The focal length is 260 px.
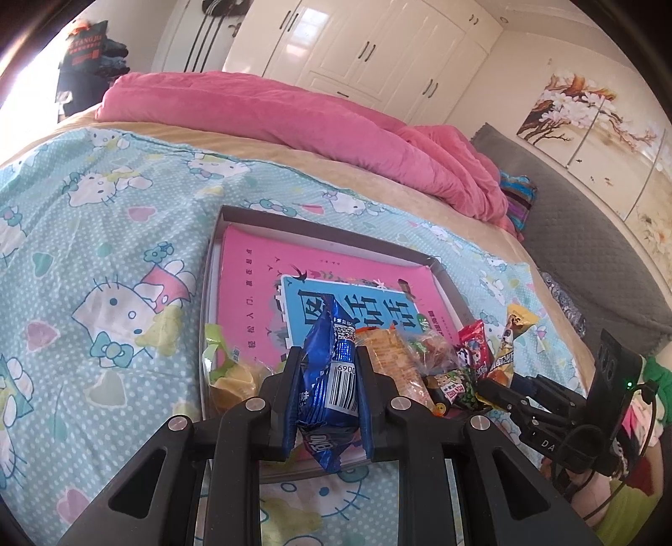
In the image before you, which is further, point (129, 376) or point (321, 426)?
point (129, 376)

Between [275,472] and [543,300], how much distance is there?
3.395 ft

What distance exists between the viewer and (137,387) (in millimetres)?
119

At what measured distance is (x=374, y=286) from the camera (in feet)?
0.971

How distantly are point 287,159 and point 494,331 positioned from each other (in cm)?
47.2

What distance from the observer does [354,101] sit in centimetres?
210.4

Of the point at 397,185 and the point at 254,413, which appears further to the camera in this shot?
the point at 397,185

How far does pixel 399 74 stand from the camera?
189.6 centimetres

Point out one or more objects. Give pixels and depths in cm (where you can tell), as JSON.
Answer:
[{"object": "grey headboard", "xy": [588, 235]}, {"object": "pink quilt", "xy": [294, 118], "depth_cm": 47.9}, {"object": "green pea packet", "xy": [458, 387], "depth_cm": 20.1}, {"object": "pink book", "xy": [252, 269], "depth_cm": 22.8}, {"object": "shallow grey box", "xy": [328, 229], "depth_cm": 28.7}, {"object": "blue biscuit packet", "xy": [328, 378], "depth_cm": 9.5}]

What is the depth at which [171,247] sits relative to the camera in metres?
0.196

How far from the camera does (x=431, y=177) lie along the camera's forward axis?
73.7cm

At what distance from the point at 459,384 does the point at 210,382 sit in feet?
0.665

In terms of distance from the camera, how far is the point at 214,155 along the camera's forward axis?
1.119ft

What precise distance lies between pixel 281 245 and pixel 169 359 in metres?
0.165

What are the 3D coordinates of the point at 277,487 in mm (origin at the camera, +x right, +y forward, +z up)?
(-34, 125, -125)

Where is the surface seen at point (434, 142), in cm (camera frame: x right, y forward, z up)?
(42.7, 89.1, 60.3)

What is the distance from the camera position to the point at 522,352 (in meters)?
0.368

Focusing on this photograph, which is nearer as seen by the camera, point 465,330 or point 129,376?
point 129,376
